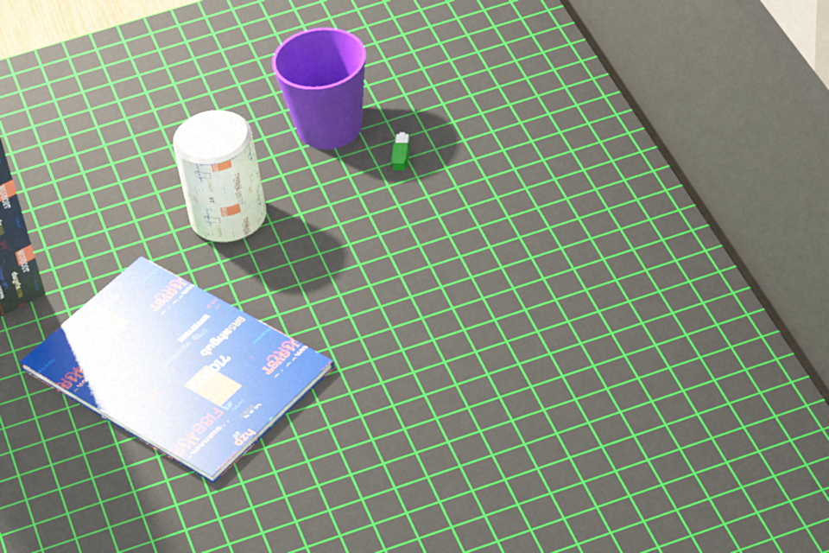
distance from camera to the surface at (9, 148)? -> That's 2.45 m.
Can you estimate how far the can at (220, 175) is from the surface at (9, 148)? -> ~0.30 m
Camera-to-can at (220, 175) range? -> It's about 2.26 m away.
distance from camera to the plug at (401, 152)? -> Its depth is about 2.37 m.
From this vantage point, how far off is the cup at (323, 85)? -> Maybe 2.43 m.
Give me the depth of the book at (177, 368). -> 2.20 m or so.
From this vantage point, how far off is the surface at (9, 303)? -> The camera is 2.28 m from the surface at (9, 303).
